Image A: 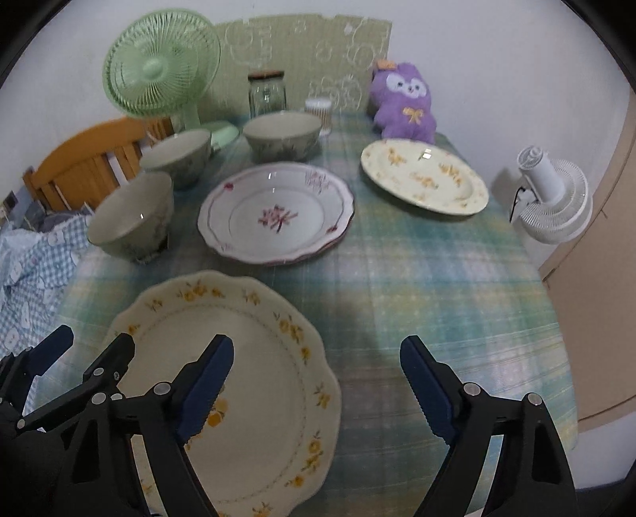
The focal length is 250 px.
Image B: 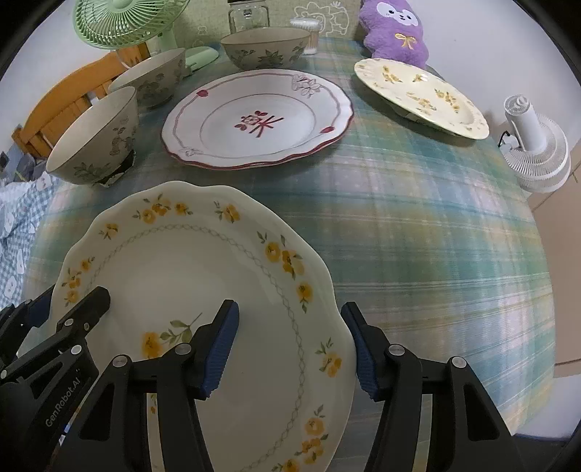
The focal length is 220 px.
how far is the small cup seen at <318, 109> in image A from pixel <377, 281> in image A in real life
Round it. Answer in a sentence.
A straight line from pixel <377, 281> in image A to the small cup seen at <318, 109> in image A would be 36 cm long.
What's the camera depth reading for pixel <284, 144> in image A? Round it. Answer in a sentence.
Looking through the camera, pixel <284, 144> in image A is about 30 cm away.
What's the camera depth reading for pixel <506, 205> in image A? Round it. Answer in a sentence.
Pixel <506, 205> in image A has a depth from the camera of 69 cm.
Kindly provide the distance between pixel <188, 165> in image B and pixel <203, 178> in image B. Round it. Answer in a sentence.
The distance separating pixel <188, 165> in image B and pixel <203, 178> in image B is roughly 3 cm.
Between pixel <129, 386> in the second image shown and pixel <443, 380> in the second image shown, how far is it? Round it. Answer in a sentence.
As the crow flies, pixel <443, 380> in the second image shown to pixel <129, 386> in the second image shown is 11 cm.
